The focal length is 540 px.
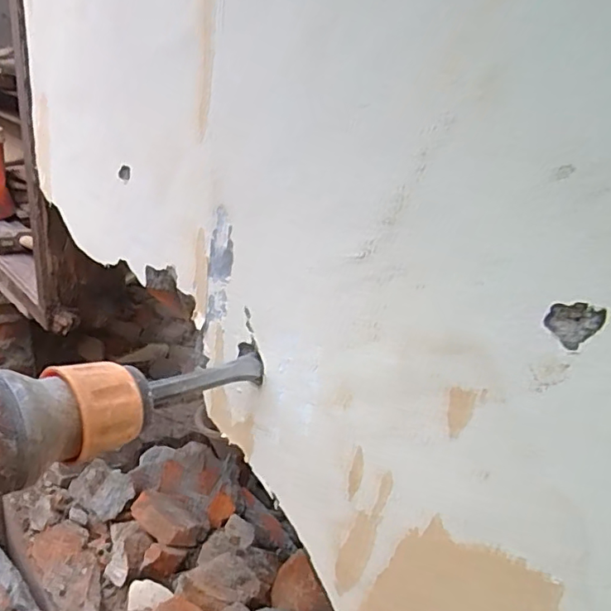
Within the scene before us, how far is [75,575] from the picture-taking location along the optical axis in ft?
2.617

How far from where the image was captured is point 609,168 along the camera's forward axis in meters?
0.232

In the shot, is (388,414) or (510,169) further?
(388,414)

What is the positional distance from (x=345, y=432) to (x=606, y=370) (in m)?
0.162

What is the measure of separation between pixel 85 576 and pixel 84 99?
2.306 ft

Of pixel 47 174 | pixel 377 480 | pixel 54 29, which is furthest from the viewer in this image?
pixel 47 174

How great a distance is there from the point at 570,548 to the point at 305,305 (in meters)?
0.200

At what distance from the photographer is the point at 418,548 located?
0.324m

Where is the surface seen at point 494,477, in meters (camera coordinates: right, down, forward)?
(0.094, 0.088, 0.282)

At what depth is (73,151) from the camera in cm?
61.8

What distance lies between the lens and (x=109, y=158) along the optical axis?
0.554m

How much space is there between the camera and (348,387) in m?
0.347

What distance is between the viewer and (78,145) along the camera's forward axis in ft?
1.986

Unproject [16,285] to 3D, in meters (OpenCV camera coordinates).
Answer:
(-0.517, -0.037, 0.922)

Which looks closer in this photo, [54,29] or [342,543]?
[342,543]

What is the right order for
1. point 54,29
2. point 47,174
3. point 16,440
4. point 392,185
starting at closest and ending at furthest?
1. point 16,440
2. point 392,185
3. point 54,29
4. point 47,174

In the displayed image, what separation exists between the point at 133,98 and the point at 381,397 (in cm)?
37.5

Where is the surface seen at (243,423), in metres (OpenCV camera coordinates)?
(-0.052, 0.099, 0.441)

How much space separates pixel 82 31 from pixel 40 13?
98mm

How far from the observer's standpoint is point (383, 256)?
31.5 cm

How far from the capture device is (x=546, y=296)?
9.95 inches

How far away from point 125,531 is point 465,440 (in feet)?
2.468

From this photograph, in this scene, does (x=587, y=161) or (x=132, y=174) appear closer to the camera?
(x=587, y=161)
